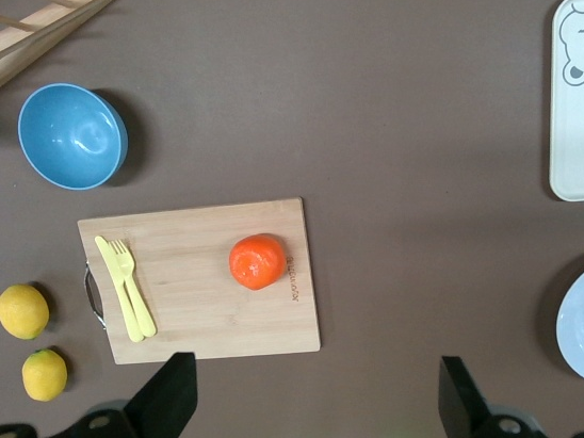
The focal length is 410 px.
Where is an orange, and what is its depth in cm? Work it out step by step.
Position in the image: (257, 256)
Edge pixels: (231, 274), (283, 248)
Span in pixels = sqrt((283 - 231)**2 + (274 - 248)**2) = 58 px
Physical span ~ 7.5 cm
Depth = focal length * physical span / span in pixels = 410 * 7.5 / 58 = 53.0 cm
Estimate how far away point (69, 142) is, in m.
0.56
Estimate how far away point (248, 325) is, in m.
0.63
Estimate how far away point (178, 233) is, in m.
0.59
